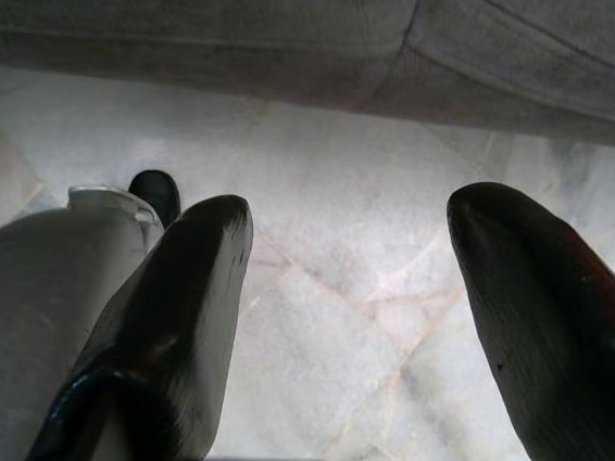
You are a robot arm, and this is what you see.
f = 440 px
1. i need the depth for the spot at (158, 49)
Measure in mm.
291 millimeters
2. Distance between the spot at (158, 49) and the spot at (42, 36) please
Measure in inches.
2.9 inches
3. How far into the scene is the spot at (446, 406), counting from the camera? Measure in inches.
29.6 inches
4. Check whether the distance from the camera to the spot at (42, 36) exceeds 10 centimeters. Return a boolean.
true
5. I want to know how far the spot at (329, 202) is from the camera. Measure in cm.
65.2 centimeters
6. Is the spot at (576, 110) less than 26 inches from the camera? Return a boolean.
true
